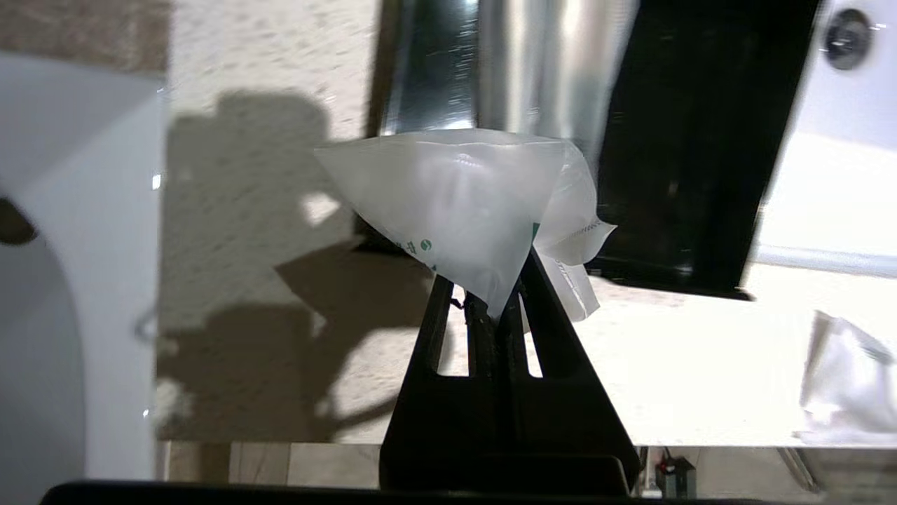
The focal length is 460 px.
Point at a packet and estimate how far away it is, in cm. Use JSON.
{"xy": [840, 379], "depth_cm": 32.1}
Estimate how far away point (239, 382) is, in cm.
24.6
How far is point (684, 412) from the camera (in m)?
0.304
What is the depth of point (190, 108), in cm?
22.3
